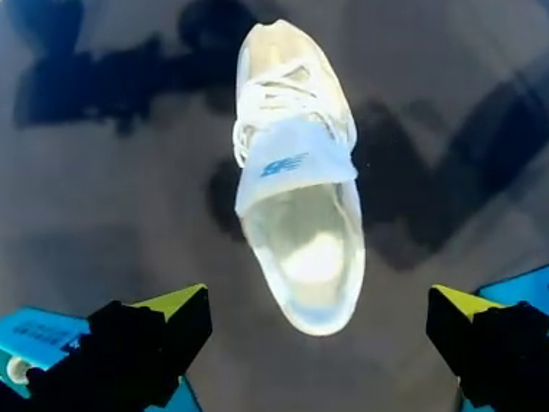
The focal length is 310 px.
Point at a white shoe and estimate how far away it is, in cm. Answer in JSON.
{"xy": [299, 211], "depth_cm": 23.4}
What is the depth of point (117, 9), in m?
0.304
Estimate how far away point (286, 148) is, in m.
0.181
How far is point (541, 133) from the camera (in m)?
0.324
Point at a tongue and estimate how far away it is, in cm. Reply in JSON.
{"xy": [296, 153], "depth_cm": 17.4}
